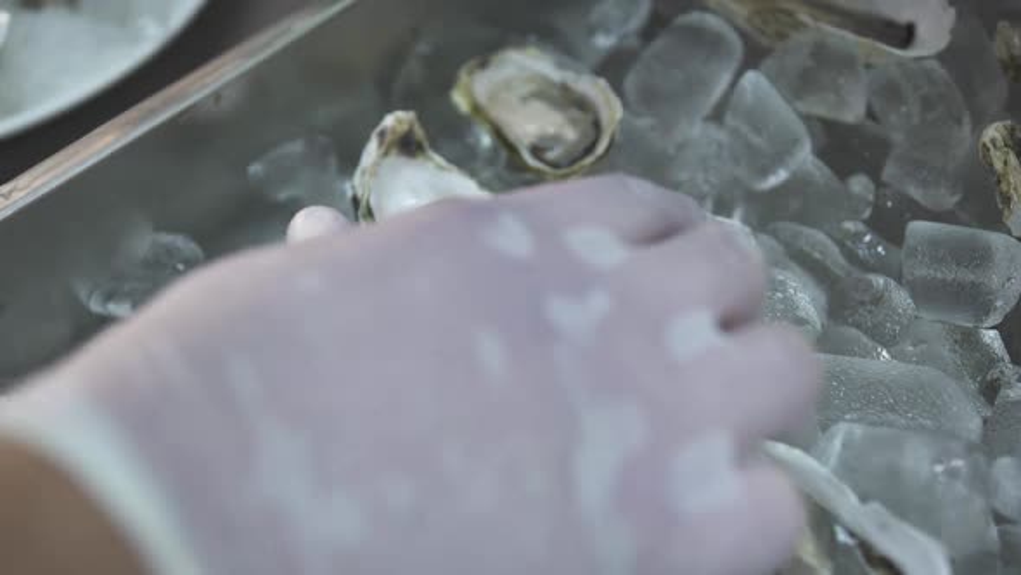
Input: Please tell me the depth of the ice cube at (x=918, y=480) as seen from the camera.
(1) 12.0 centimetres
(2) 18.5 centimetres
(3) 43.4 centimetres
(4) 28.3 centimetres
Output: (3)
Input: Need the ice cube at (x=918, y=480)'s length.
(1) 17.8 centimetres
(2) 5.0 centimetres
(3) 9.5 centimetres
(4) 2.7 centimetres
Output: (2)
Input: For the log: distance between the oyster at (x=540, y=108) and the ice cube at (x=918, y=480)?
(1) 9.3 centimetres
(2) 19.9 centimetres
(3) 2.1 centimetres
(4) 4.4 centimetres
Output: (2)
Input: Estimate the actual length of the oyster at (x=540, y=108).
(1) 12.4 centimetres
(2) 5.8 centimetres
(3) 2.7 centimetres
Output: (2)
